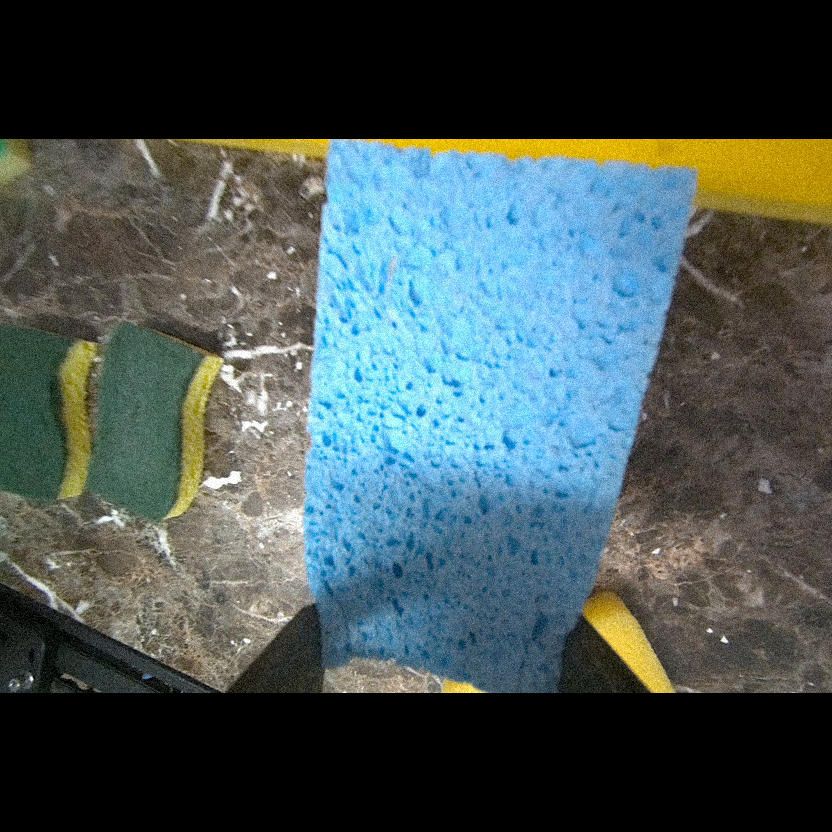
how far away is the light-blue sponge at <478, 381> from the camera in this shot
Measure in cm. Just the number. 7.5
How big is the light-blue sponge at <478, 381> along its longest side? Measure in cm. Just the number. 11.4
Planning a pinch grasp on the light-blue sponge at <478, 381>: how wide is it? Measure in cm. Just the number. 7.4
